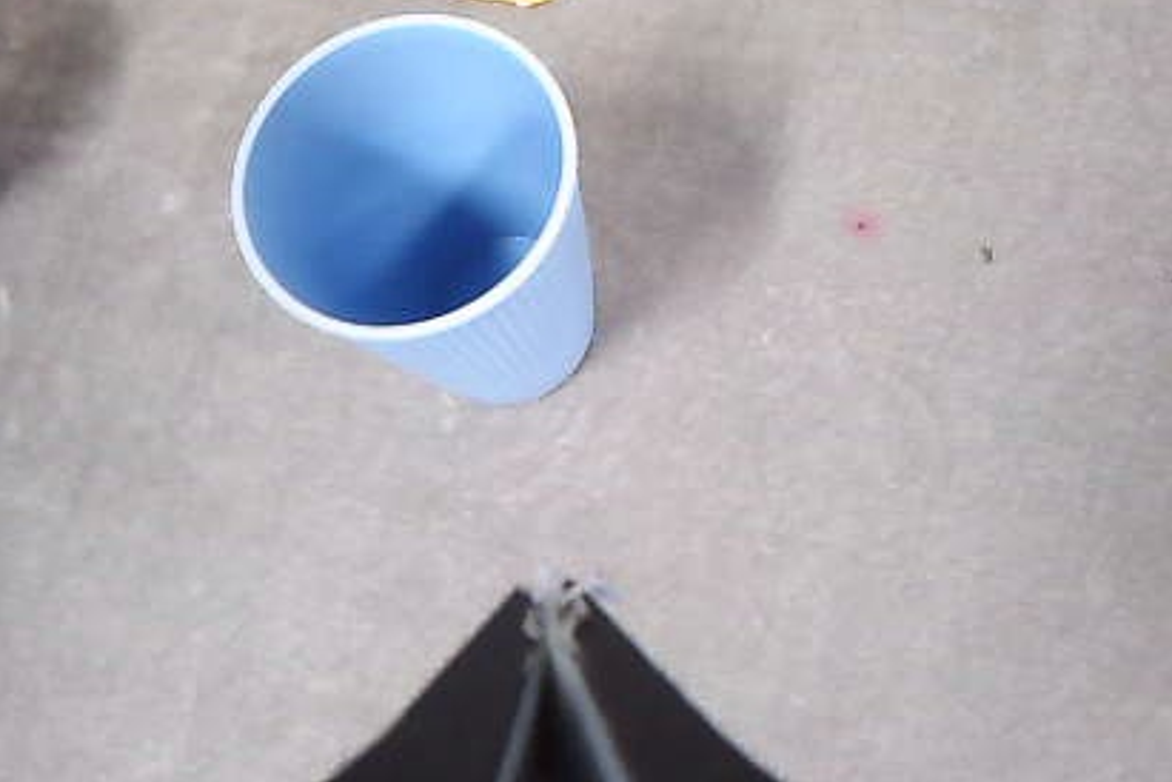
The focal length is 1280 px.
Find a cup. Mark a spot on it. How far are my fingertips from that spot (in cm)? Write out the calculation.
Where the fingertips would meet: pixel (560, 618), depth ~ 13.4 cm
Cup: pixel (403, 201), depth ~ 36.7 cm
Forward = object depth - fingertip depth = 36.7 - 13.4 = 23.3 cm
Right of the fingertips ~ -4.5 cm
Down from the fingertips ~ -7.4 cm
Straight-line distance = sqrt(forward**2 + right**2 + down**2) = sqrt(23.3**2 + (-4.5)**2 + (-7.4)**2) = 24.9 cm
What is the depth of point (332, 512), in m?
0.391
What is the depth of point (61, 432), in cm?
41.4
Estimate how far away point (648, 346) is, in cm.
38.7
